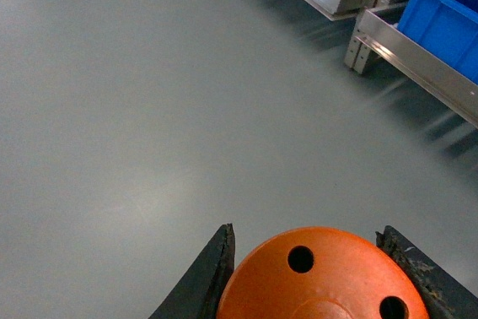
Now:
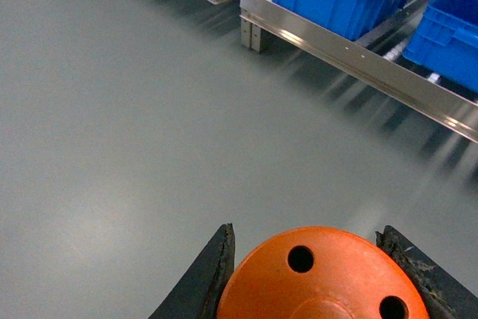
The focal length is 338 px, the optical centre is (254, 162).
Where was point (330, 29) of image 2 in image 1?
[457, 70]
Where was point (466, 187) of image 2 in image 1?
out of view
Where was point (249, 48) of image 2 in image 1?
[350, 68]
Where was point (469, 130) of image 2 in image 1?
out of view
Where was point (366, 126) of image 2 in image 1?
[465, 175]
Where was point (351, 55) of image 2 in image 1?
[476, 101]
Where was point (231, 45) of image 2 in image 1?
[332, 62]
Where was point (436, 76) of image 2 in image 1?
out of view
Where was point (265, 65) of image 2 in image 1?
[364, 89]
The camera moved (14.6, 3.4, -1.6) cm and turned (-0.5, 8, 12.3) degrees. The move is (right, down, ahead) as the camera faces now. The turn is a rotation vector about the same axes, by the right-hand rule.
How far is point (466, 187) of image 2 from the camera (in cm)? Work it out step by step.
Same point in image 1: out of view, so can't triangulate
Depth by eye ≈ 120.2 cm
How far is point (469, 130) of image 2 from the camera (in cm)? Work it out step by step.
Same point in image 1: out of view, so can't triangulate
Depth by eye ≈ 95.9 cm
